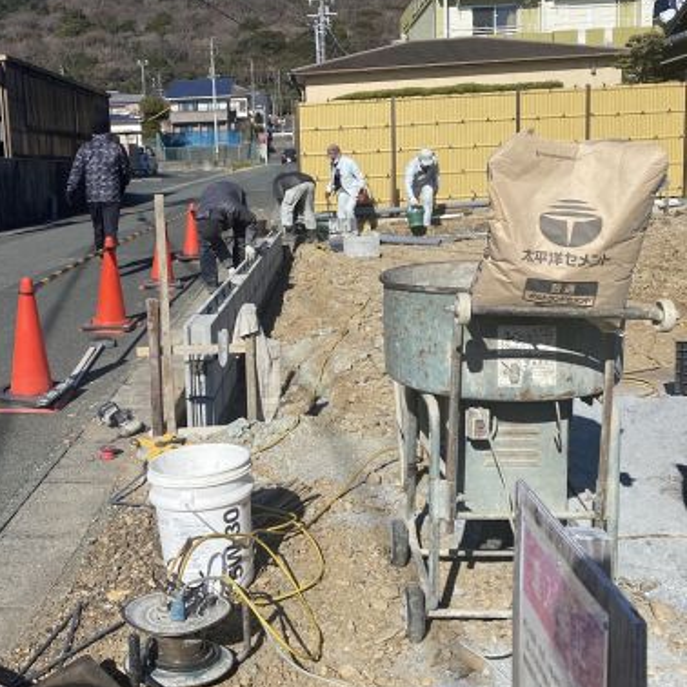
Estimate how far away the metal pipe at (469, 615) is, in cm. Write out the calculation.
Opposite edges: (426, 614), (512, 616)
Real span ≈ 31.8 cm
Span in the image = √((512 − 426)² + (616 − 614)²) = 86 px
Focal length ≈ 920 px
Distance from the camera = focal length × real span ÷ span in the image = 920 × 31.8 ÷ 86 = 340.2 cm
